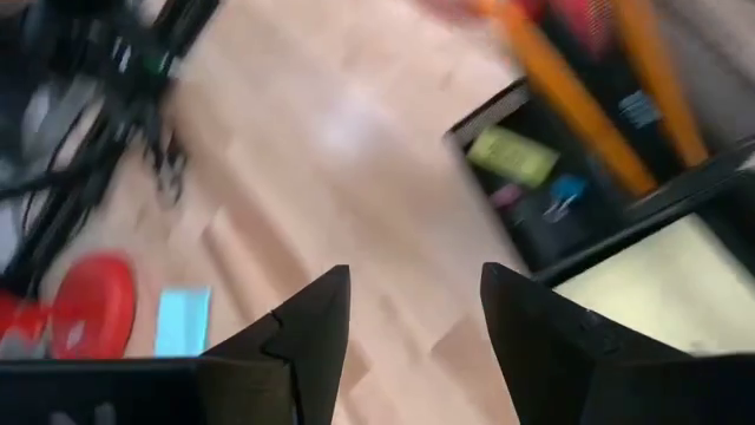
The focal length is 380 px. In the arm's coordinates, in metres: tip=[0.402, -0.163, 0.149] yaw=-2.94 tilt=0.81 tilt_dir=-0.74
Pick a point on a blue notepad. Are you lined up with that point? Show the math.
Blue notepad: pixel (184, 302)
Where the gripper would land, going straight down: (532, 299)
Gap right in the picture ≈ -0.335 m
Gap up in the picture ≈ 0.002 m
Picture right, in the arm's axes = (cos(yaw), sin(yaw)) = (cos(-2.94), sin(-2.94)) = (-0.980, -0.200)
Picture up, in the arm's axes = (-sin(yaw), cos(yaw)) = (0.200, -0.980)
Move = gap right · picture right + gap up · picture up = -0.335 · (-0.980, -0.200) + 0.002 · (0.200, -0.980) = (0.329, 0.065) m
Goal = tip + move = (0.402, -0.163) + (0.329, 0.065) = (0.731, -0.098) m
Distance to move = √(0.329² + 0.065²) = 0.335 m
Lined up (within 0.02 m)? 0.335 ≥ 0.02, so no
